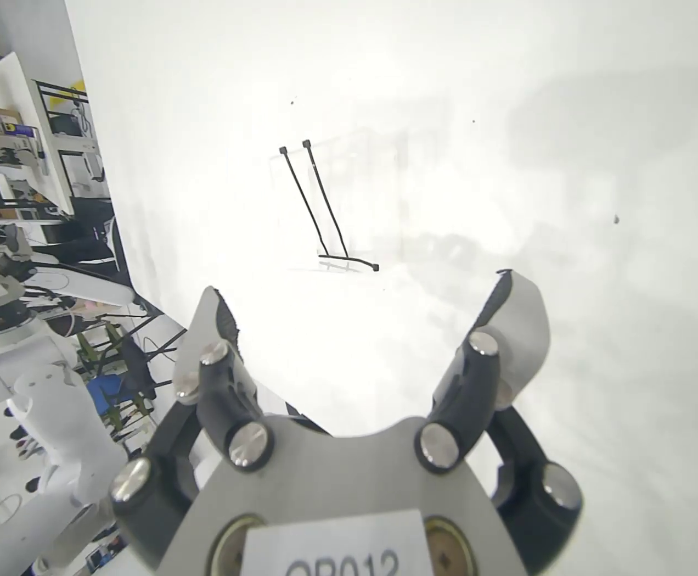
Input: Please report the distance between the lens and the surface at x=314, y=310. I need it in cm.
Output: Along the camera's viewing axis, the surface at x=314, y=310 is 28 cm out.
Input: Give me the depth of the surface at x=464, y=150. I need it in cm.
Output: The distance from the camera to the surface at x=464, y=150 is 15 cm.
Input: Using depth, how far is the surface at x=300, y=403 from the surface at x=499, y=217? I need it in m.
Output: The surface at x=499, y=217 lies at a distance from the surface at x=300, y=403 of about 0.32 m.
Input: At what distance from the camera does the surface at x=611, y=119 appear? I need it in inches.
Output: The depth of the surface at x=611, y=119 is 4 in.
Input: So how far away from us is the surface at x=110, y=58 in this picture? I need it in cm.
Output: The surface at x=110, y=58 is at a depth of 37 cm.
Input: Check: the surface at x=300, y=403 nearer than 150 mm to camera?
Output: no
